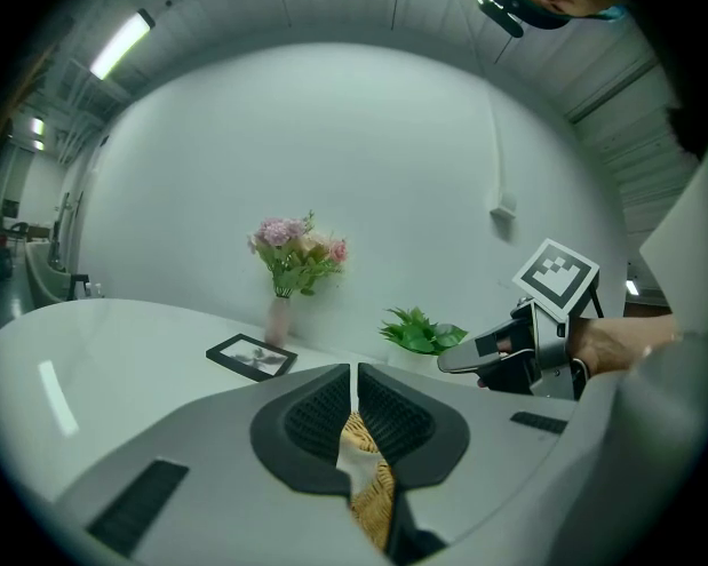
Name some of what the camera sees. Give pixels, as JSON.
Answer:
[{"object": "white table", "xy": [116, 344]}]

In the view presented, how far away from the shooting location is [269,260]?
14.24 inches

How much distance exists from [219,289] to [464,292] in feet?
2.64

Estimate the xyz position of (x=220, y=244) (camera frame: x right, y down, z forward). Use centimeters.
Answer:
(-44.5, -12.9, 48.4)

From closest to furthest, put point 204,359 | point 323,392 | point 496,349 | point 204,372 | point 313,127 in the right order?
point 323,392
point 496,349
point 204,372
point 204,359
point 313,127

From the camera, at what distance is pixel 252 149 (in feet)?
1.57

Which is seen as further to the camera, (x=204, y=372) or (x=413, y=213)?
(x=413, y=213)

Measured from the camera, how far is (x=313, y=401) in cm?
7.0

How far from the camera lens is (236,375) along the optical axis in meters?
0.26

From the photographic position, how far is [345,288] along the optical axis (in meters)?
0.49

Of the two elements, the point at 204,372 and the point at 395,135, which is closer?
the point at 204,372

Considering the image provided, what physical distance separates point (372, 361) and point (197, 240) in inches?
28.44

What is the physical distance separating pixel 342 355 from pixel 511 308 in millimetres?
632

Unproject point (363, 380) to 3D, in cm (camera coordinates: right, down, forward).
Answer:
(0.6, 5.9, 9.8)

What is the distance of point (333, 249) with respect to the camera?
351 millimetres

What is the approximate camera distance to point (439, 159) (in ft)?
1.59

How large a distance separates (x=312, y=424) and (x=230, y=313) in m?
0.57

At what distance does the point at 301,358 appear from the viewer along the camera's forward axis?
0.40 meters
